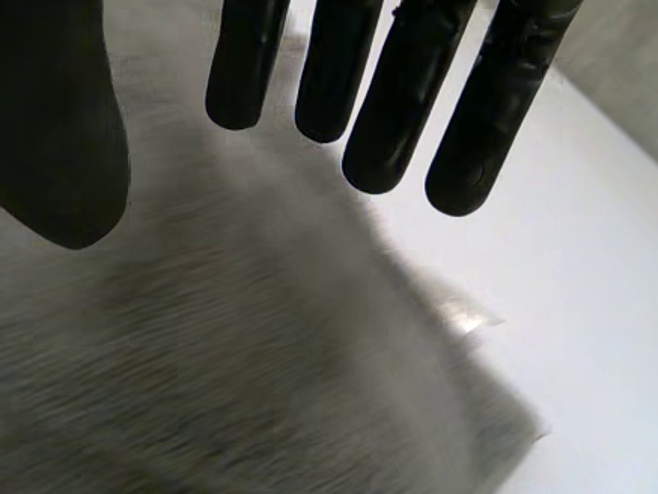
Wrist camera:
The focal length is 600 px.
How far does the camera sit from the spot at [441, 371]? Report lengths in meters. The depth is 0.260 meters.
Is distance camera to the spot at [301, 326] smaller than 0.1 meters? nope
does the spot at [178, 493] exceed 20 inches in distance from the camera nope
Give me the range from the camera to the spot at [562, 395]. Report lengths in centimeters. Roughly 29.5 centimeters from the viewpoint.
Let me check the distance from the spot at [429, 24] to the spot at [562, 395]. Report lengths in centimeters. My estimate is 22.4 centimeters.
